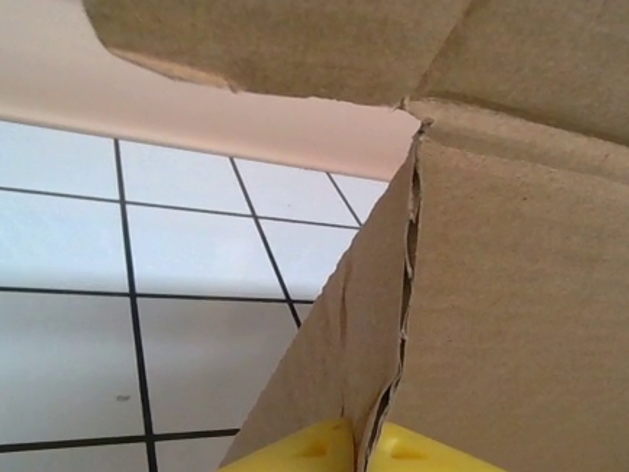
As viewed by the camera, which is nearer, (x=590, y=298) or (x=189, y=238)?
(x=590, y=298)

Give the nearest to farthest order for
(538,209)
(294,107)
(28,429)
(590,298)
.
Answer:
(538,209) < (590,298) < (28,429) < (294,107)

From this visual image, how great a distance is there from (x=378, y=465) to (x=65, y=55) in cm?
48.8

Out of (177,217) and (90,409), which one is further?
(177,217)

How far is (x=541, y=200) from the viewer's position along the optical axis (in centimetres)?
10.9

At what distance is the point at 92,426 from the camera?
0.854 ft

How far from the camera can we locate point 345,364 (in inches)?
3.74

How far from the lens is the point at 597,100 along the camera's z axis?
0.091 m

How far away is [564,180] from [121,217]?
0.344 m

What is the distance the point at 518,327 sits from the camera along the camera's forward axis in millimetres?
148

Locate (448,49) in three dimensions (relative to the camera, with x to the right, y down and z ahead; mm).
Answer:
(18, -25, 76)

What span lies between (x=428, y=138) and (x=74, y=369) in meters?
0.249

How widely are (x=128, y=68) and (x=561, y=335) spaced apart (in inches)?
17.52

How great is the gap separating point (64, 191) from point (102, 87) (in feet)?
0.451

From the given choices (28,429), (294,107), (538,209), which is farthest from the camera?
(294,107)

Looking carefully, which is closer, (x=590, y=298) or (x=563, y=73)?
(x=563, y=73)

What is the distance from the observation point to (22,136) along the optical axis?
445mm

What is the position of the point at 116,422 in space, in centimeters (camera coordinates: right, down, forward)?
(-9.1, 8.6, 26.6)

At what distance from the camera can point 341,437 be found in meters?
0.083

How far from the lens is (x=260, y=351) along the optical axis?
33.5cm

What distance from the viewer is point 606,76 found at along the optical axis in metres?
0.087

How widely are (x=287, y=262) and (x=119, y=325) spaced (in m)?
0.137

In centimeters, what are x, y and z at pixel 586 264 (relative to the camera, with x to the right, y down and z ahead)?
(6.4, 0.7, 13.1)
